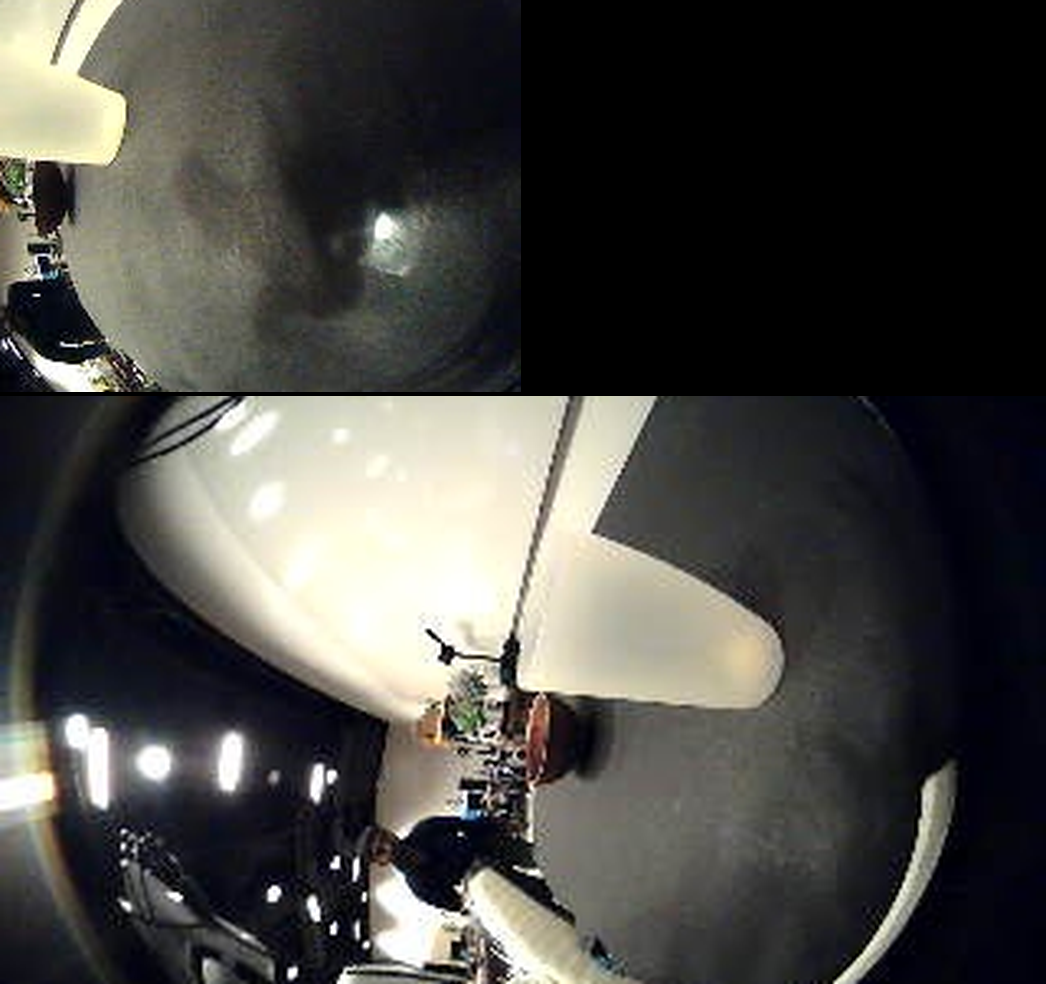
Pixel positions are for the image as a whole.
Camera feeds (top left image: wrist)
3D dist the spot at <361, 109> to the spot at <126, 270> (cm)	22.7
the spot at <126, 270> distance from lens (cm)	16.5
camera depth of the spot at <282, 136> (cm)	8.6
